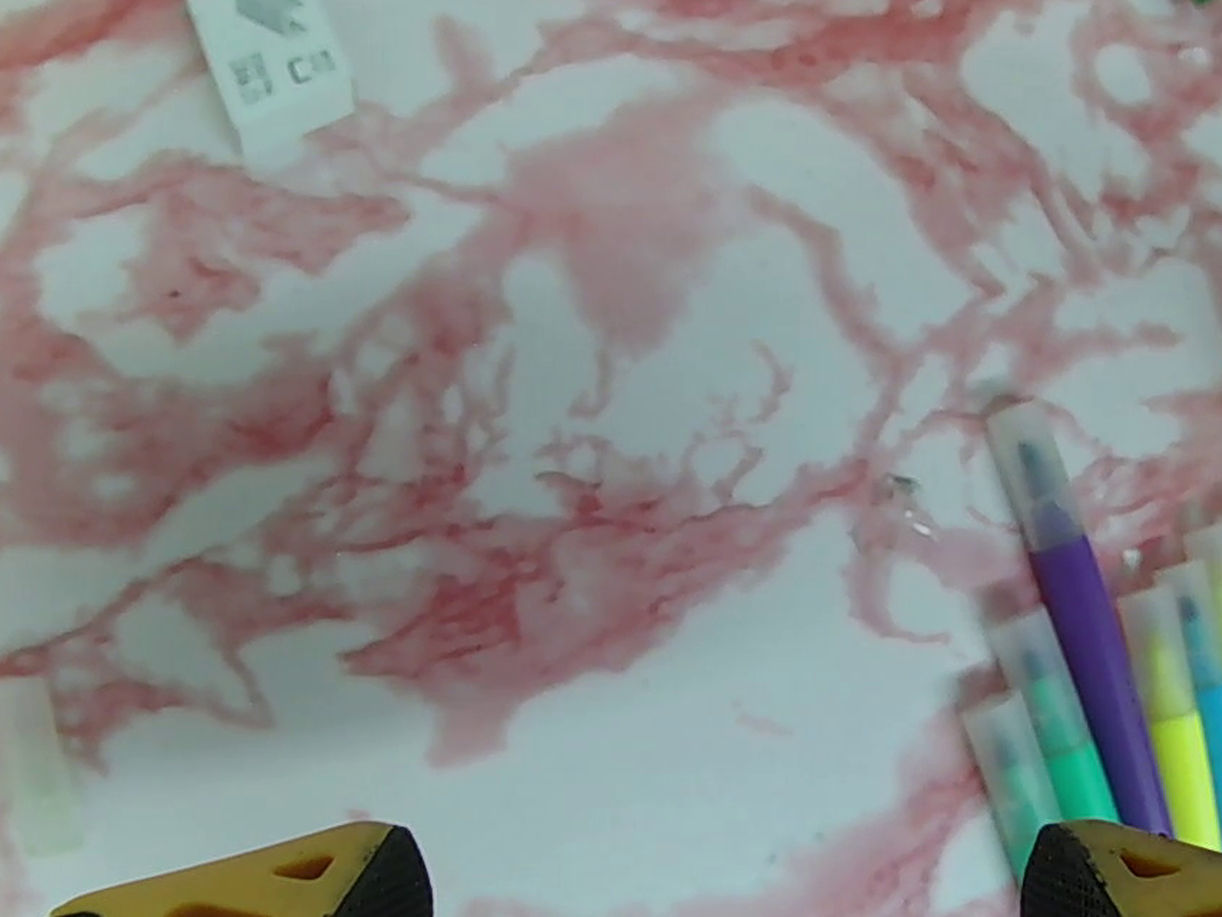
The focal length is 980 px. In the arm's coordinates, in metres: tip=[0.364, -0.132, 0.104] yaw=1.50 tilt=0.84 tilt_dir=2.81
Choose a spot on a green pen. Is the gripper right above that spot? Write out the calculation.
Green pen: at (1025, 642)
Where the gripper would land: (537, 786)
Gap right in the picture ≈ 0.113 m
Gap up in the picture ≈ 0.029 m
Picture right, in the arm's axes = (cos(yaw), sin(yaw)) = (cos(1.50), sin(1.50)) = (0.071, 0.997)
Picture up, in the arm's axes = (-sin(yaw), cos(yaw)) = (-0.997, 0.071)
Move = gap right × picture right + gap up × picture up = 0.113 × (0.071, 0.997) + 0.029 × (-0.997, 0.071) = (-0.021, 0.115) m
Target = tip + move = (0.364, -0.132) + (-0.021, 0.115) = (0.343, -0.017) m
Length of the move = √((-0.021)² + 0.115²) = 0.117 m
Lined up (within 0.02 m)? 0.117 ≥ 0.02, so no
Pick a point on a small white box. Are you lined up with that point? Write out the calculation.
Small white box: at (267, 36)
Where the gripper would land: (537, 786)
Gap right in the picture ≈ -0.074 m
Gap up in the picture ≈ 0.156 m
Picture right, in the arm's axes = (cos(yaw), sin(yaw)) = (cos(1.50), sin(1.50)) = (0.071, 0.997)
Picture up, in the arm's axes = (-sin(yaw), cos(yaw)) = (-0.997, 0.071)
Move = gap right × picture right + gap up × picture up = -0.074 × (0.071, 0.997) + 0.156 × (-0.997, 0.071) = (-0.161, -0.063) m
Target = tip + move = (0.364, -0.132) + (-0.161, -0.063) = (0.203, -0.195) m
Length of the move = √((-0.161)² + (-0.063)²) = 0.173 m
Lined up (within 0.02 m)? 0.173 ≥ 0.02, so no
